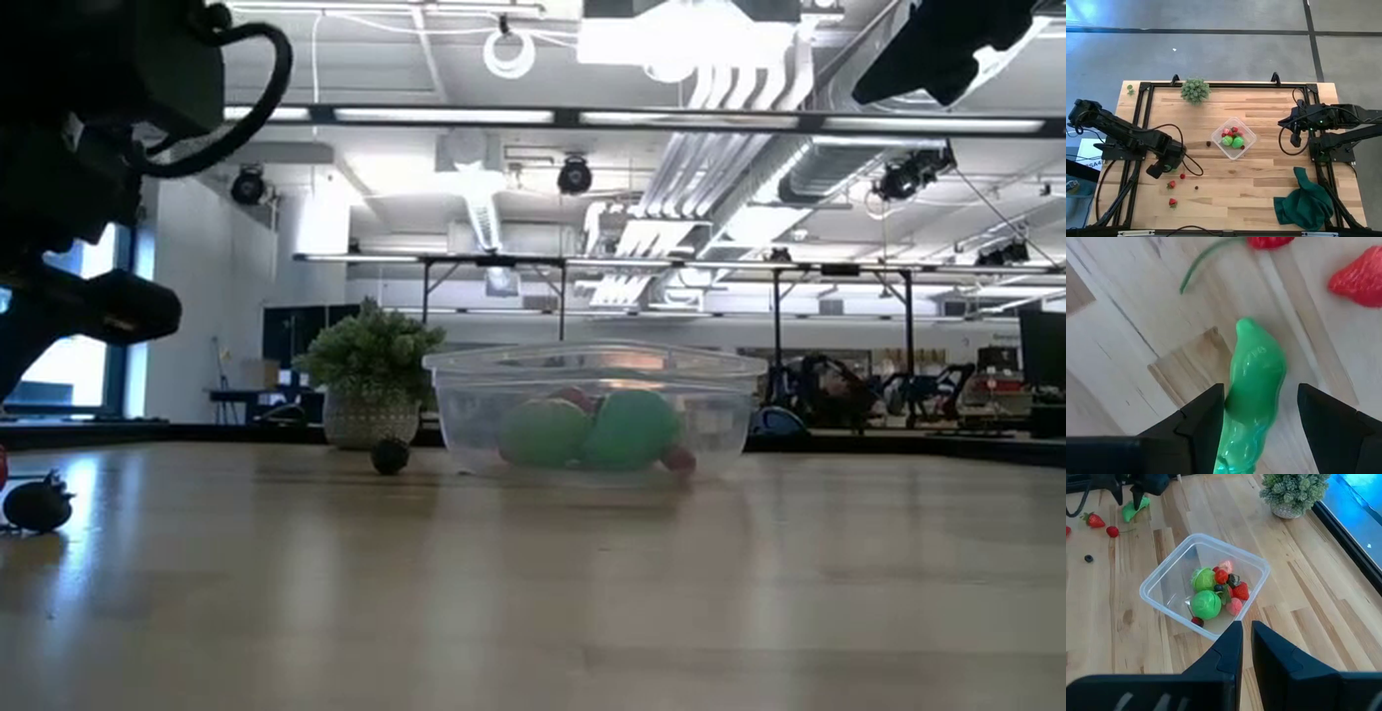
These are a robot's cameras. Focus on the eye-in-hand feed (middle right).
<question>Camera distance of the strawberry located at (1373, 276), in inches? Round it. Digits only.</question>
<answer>4</answer>
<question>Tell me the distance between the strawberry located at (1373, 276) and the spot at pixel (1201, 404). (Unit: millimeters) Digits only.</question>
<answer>104</answer>
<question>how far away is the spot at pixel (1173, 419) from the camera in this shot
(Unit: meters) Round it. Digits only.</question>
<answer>0.07</answer>
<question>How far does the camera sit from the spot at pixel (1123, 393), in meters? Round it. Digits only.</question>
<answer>0.12</answer>
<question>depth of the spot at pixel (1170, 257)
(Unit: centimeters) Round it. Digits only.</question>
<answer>11</answer>
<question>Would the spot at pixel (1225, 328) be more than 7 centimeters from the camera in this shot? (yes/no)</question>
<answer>Yes.</answer>
